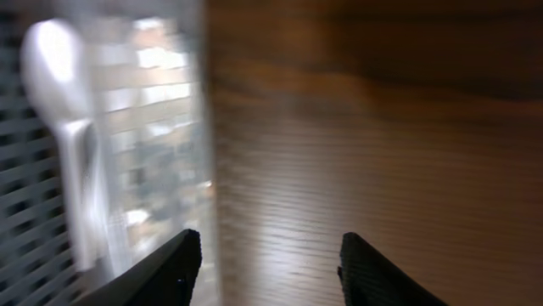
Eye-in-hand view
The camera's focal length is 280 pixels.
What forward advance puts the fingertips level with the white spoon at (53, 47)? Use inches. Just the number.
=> 3.8
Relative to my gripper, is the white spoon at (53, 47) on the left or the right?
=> left
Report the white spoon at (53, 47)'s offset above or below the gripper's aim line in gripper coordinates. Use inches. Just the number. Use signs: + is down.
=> -2.4
